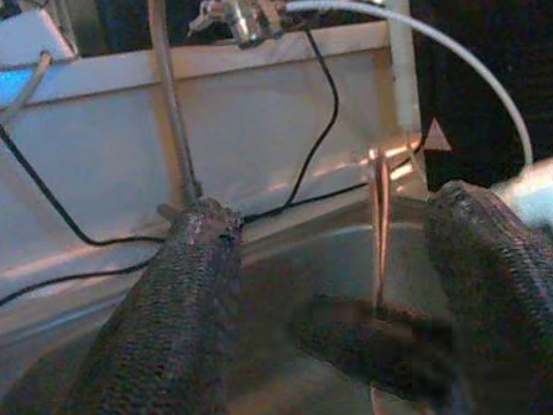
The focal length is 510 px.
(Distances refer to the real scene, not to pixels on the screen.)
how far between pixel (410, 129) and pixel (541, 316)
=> around 24.7 in
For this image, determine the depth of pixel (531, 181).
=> around 6.2 in
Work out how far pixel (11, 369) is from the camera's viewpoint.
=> around 16.6 in
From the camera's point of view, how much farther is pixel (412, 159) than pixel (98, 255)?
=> around 5.2 in
